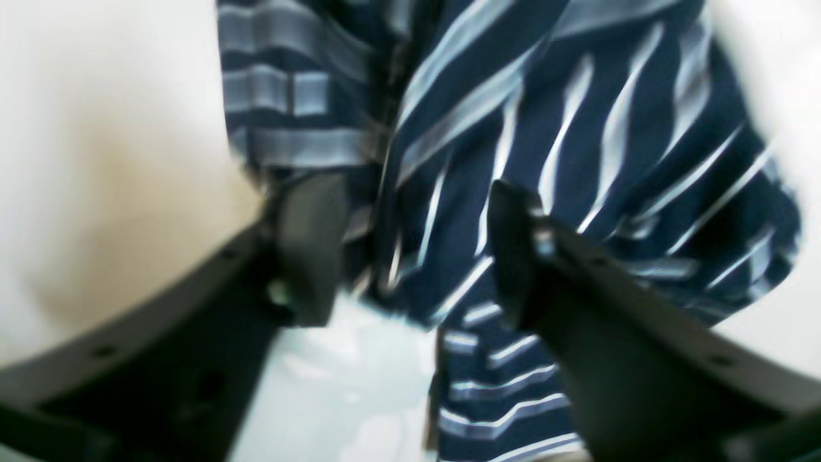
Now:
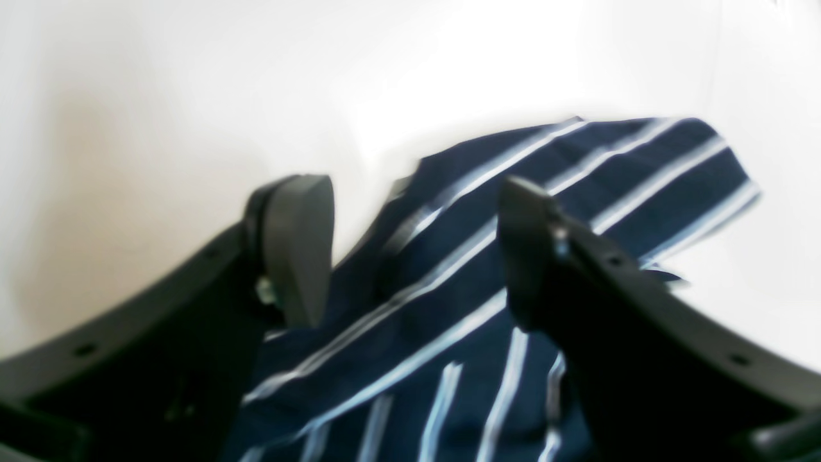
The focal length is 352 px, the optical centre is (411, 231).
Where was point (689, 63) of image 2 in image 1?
out of view
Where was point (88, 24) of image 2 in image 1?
out of view
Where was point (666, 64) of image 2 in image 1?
out of view
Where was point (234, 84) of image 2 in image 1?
out of view
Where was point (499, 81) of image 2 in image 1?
out of view
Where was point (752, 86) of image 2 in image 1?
out of view
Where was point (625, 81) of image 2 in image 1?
out of view
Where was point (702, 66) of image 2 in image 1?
out of view
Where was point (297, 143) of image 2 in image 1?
out of view
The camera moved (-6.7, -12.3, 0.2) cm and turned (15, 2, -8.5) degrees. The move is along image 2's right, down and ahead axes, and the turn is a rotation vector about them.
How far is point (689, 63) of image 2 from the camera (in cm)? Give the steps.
In image 1: out of view, so can't triangulate
Depth by eye ≈ 28.3 cm
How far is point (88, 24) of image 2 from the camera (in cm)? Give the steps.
In image 1: out of view, so can't triangulate
Depth by eye ≈ 15.8 cm
